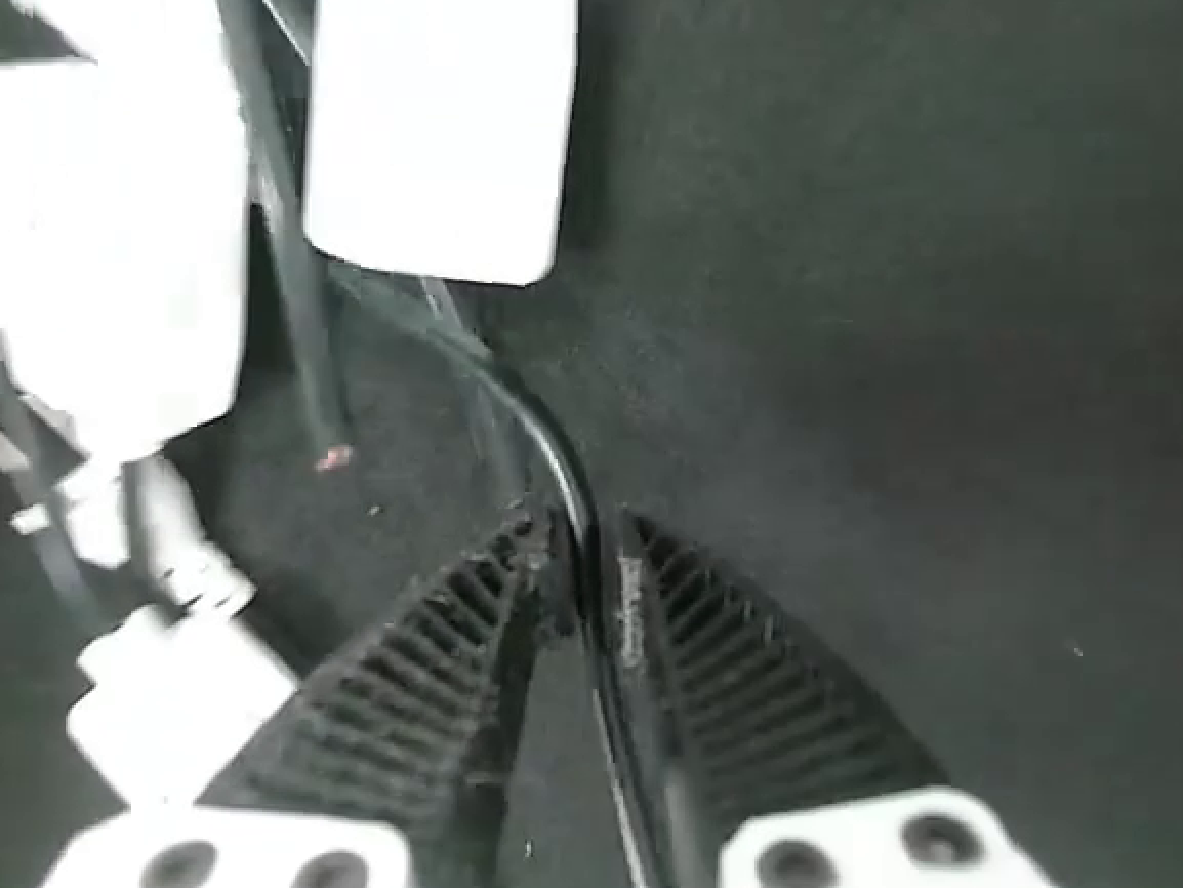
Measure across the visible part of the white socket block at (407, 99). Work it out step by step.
Real size ~ 3.8 cm
Edge pixels: (310, 91), (570, 113)
Apparent size = sqrt((570 - 310)**2 + (113 - 91)**2) = 261 px
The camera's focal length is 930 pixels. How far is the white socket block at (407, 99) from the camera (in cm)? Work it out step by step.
Depth = focal length * real size / apparent size = 930 * 3.8 / 261 = 13.5 cm
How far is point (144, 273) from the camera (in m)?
0.14
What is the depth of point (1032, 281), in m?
0.15
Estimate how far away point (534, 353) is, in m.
0.15
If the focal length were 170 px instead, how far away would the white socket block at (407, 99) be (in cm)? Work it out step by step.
Depth = focal length * real size / apparent size = 170 * 3.8 / 261 = 2.5 cm
